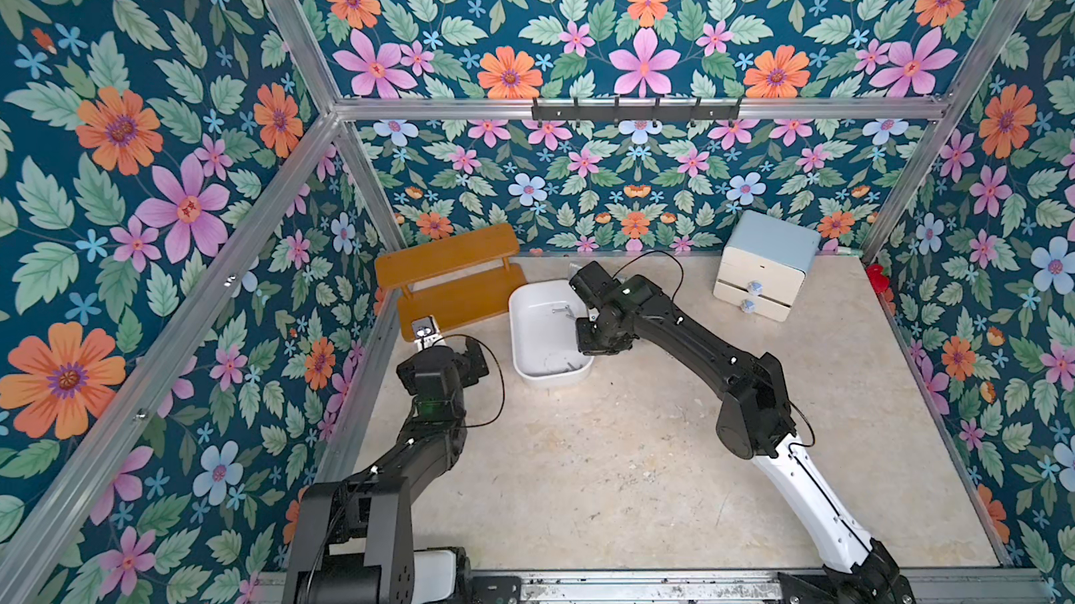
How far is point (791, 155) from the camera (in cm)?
105.5
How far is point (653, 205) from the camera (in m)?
1.156
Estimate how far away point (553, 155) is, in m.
1.051
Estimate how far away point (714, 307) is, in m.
1.122
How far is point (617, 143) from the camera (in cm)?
103.5
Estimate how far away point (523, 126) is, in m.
1.000
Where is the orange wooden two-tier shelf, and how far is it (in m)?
(460, 279), 1.175 m
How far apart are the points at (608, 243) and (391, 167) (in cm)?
52.5
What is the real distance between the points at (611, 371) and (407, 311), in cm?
49.8
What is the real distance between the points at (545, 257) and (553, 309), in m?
0.183
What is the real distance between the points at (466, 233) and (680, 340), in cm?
72.5
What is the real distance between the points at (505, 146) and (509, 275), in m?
0.305
